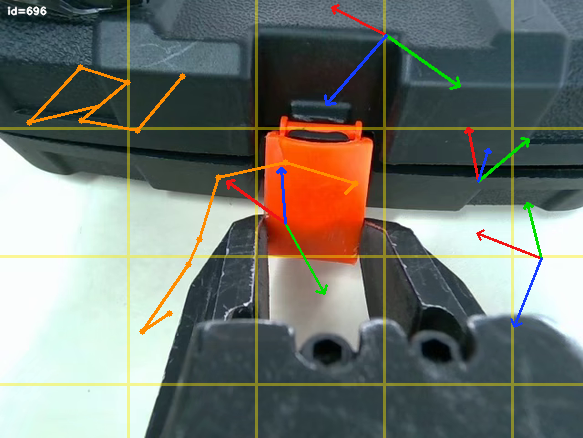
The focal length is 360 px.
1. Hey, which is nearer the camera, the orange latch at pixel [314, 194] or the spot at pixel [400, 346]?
Pretty sure it's the spot at pixel [400, 346].
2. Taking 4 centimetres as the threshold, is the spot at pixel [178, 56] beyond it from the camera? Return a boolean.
true
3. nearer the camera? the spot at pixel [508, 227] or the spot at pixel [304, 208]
The spot at pixel [304, 208] is closer.
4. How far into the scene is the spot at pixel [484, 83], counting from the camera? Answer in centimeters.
It's roughly 8.2 centimetres from the lens.
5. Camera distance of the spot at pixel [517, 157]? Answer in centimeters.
Looks like 9.9 centimetres.
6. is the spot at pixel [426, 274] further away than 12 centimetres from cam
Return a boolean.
false
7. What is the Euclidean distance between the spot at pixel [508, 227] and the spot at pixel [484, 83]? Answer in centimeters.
About 6.6 centimetres, straight-line.
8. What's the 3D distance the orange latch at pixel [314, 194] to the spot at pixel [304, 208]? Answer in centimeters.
Around 0.5 centimetres.
